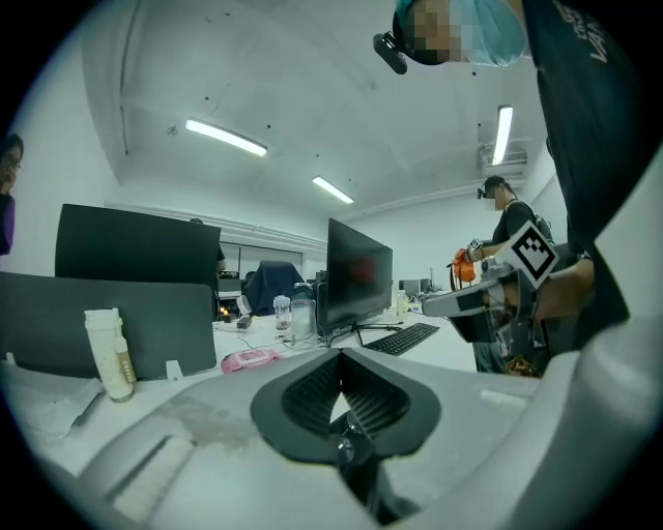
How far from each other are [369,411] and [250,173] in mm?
3990

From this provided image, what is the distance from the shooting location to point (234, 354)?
0.393 meters

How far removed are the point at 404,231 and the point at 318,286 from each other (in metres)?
3.248

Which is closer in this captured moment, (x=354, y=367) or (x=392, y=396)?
(x=392, y=396)

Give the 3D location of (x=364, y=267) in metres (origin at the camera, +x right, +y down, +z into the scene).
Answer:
(0.118, -0.006, 0.652)

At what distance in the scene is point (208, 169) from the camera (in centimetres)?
232.3

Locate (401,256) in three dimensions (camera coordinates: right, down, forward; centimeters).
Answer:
(145.1, -28.4, 331.8)

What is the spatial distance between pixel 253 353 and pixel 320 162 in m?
3.435

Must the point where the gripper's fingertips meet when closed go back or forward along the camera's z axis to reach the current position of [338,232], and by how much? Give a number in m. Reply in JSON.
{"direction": "forward", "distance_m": 0.401}

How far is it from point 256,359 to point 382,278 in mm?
681

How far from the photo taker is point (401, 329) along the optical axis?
2.359 feet

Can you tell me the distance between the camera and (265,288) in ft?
3.751

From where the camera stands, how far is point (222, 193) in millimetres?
2592

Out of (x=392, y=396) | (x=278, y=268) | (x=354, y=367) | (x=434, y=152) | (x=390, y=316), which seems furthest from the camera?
(x=434, y=152)

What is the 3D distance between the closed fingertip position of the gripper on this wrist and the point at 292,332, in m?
0.418

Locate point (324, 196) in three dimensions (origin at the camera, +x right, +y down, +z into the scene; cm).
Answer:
(-30.7, -197.4, 398.8)

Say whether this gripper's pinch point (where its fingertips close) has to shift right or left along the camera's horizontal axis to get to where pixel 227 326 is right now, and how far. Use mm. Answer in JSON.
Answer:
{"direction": "left", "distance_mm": 580}

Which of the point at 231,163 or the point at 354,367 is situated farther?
the point at 231,163

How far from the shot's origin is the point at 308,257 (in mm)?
4298

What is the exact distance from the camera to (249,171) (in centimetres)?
277.6

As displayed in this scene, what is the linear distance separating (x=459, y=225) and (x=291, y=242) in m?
3.807

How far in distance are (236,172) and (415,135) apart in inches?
140.77

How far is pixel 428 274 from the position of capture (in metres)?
2.919

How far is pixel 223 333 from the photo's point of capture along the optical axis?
63.3cm

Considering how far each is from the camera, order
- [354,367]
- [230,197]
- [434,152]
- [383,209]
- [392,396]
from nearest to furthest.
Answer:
[392,396] → [354,367] → [434,152] → [230,197] → [383,209]

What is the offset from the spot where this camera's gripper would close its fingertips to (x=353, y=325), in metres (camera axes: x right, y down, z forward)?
(0.081, 0.232, 0.646)

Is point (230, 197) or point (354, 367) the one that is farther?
point (230, 197)
